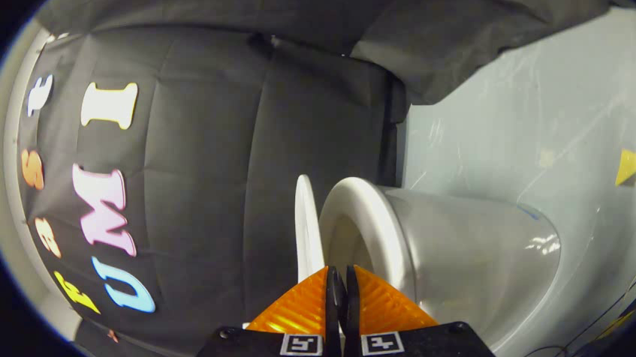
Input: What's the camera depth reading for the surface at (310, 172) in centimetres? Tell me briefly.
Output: 72.5 centimeters or so.
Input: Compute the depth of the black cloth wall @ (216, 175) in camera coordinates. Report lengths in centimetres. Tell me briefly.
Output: Looks like 66.9 centimeters.
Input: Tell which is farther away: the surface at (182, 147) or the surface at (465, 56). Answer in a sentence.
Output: That would be the surface at (182, 147).
